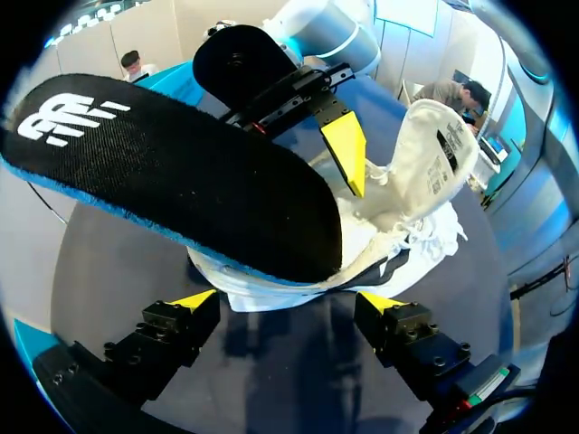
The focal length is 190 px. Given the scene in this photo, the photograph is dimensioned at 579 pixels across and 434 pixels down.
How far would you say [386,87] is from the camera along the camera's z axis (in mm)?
1432

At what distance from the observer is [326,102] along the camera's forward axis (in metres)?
0.11

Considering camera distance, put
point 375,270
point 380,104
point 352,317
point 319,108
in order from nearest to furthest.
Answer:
point 319,108
point 375,270
point 352,317
point 380,104

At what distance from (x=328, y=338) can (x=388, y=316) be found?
0.12m

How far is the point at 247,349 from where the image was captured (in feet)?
0.51

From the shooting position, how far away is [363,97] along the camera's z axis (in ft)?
1.48

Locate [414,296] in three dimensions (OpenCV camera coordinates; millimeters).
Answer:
(148, 87, 175)

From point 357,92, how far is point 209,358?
698 mm

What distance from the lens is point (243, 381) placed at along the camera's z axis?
136 mm

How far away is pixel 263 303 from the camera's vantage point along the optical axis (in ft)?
0.54

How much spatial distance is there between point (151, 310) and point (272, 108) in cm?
15.3

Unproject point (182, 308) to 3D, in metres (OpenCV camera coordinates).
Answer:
(-0.050, 0.041, 0.074)

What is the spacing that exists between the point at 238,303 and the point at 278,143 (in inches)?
10.29

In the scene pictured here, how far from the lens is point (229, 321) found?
0.17m

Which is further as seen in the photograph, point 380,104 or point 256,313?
point 380,104

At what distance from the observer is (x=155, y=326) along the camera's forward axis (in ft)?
0.19

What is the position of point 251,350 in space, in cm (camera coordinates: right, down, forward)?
(-3.5, 12.7, 15.5)

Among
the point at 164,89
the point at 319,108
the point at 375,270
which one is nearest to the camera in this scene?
the point at 319,108

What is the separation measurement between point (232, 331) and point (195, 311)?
108mm

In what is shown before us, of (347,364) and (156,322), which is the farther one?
(347,364)

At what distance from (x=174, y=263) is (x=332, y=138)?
21.7 cm

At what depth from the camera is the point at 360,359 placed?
0.478 feet

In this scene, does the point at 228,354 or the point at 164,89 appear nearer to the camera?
the point at 228,354
